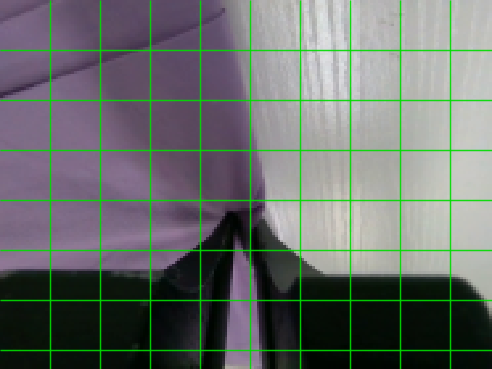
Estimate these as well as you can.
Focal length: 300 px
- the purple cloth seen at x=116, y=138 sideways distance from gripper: 0.049 m to the left
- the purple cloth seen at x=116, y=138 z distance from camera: 0.119 m
